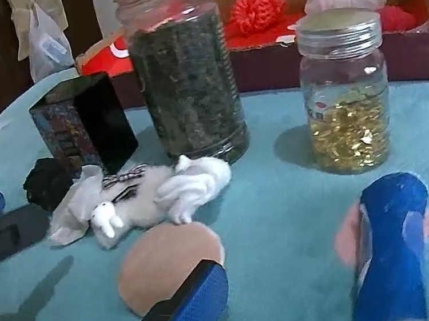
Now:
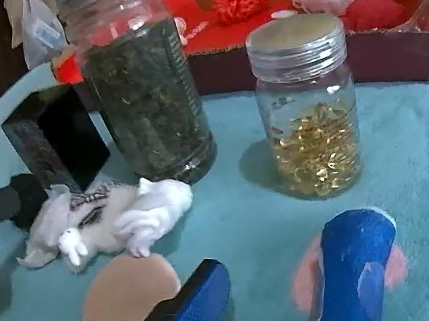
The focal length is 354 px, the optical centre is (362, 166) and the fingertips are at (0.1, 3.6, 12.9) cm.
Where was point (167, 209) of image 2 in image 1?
[213, 176]
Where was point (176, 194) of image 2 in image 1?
[218, 168]
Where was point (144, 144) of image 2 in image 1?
[185, 122]
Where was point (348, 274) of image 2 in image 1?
[393, 222]
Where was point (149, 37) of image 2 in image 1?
[198, 23]
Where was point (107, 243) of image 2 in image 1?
[146, 214]
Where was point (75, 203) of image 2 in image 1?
[108, 182]
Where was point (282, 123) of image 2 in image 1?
[325, 99]
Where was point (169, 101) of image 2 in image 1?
[213, 83]
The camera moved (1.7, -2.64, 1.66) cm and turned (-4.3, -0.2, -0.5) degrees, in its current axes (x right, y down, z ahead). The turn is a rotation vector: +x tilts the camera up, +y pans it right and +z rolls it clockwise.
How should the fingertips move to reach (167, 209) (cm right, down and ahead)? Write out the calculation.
In image 1: (213, 176)
Lens distortion: too large to triangulate
Depth ≈ 13.9 cm
Right of the camera ≈ -8.7 cm
Down from the camera ≈ 1.9 cm
From the fingertips = (right, down, depth) - fingertips = (-8.7, 1.9, 13.9) - (0.1, 3.6, 12.9) = (-8.8, -1.7, 1.0) cm
Between the fingers? no
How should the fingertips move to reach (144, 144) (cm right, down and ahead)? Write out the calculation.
In image 1: (185, 122)
Lens distortion: noticeable, but triangulation still works here
With the camera's turn undone = (185, 122) rotated by (4.3, 0.2, 0.5) degrees = (185, 93)
Parallax in y = 93 - 144 = -51 px
Pixels from centre = 93 - 166 = -73 px
Depth = (focal length * move down - pixels from centre * move ahead) / parallax = (354 * (-2.64) - (-73) * 1.66) / (-51) = (-934.56 - (-121.18)) / (-51) = -813.38 / (-51) = 15.9 cm
Right of the camera ≈ -11.4 cm
Down from the camera ≈ -1.2 cm
From the fingertips = (right, down, depth) - fingertips = (-11.4, -1.2, 15.9) - (0.1, 3.6, 12.9) = (-11.5, -4.8, 3.0) cm
Between the fingers? no
